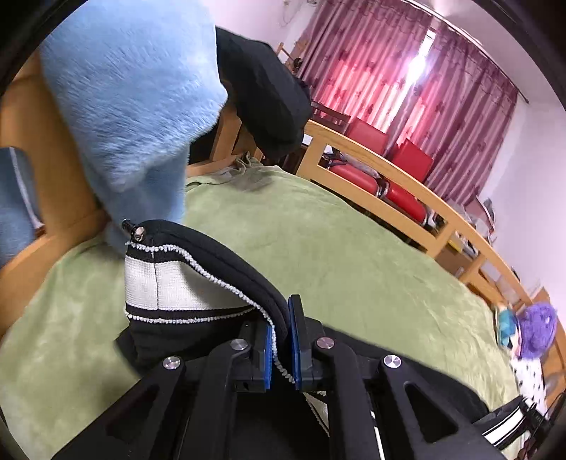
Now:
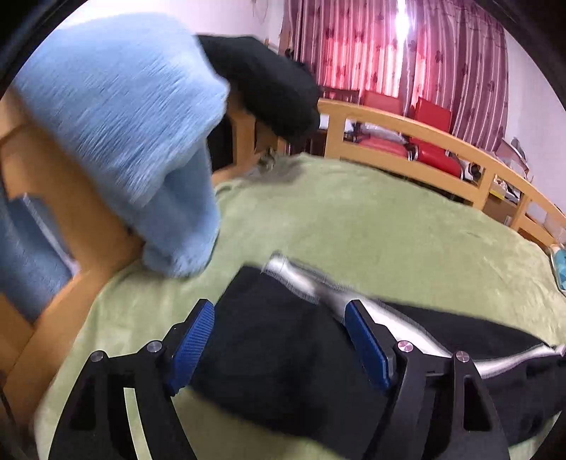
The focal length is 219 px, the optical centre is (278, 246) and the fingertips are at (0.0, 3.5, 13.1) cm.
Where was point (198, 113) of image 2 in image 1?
[194, 118]
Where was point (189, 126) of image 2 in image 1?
[183, 129]
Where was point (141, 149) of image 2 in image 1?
[136, 139]
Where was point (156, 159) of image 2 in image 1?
[147, 153]
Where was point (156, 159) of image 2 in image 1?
[147, 152]
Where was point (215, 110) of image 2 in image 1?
[210, 118]
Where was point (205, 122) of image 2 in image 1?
[198, 130]
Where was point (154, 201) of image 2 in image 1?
[132, 188]
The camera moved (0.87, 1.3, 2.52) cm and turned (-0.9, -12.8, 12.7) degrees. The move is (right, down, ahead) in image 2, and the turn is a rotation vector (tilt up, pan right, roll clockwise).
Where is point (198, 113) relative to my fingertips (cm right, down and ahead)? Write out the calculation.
Same point in image 1: (194, 118)
Lens distortion: too large to triangulate
Depth by eye ≈ 20.0 cm
Right of the camera ≈ -9.0 cm
Down from the camera ≈ -14.9 cm
Offset = (right, down, depth) − fingertips = (-9.0, -14.9, 20.0) − (0.0, 3.5, 13.1) = (-9.0, -18.4, 6.9) cm
Between the fingers? no
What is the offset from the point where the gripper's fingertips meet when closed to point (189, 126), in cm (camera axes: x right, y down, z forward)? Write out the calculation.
Same point in image 1: (183, 129)
Lens distortion: too large to triangulate
Depth by eye ≈ 19.9 cm
Right of the camera ≈ -9.8 cm
Down from the camera ≈ -13.1 cm
Offset = (right, down, depth) − fingertips = (-9.8, -13.1, 19.9) − (0.0, 3.5, 13.1) = (-9.8, -16.6, 6.8) cm
Between the fingers? no
